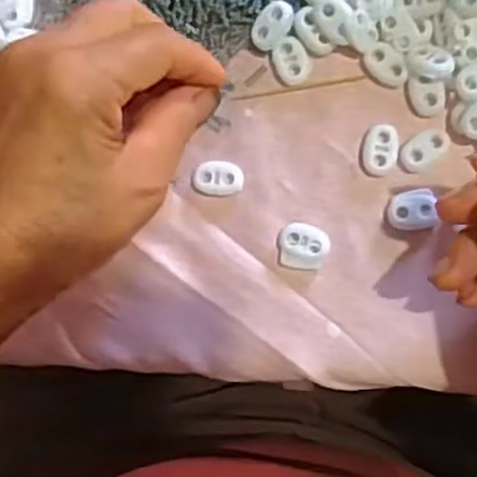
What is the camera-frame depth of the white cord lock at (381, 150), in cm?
33.2
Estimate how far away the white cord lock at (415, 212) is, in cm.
32.6
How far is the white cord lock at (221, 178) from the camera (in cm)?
33.9
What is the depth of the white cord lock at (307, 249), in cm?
33.3
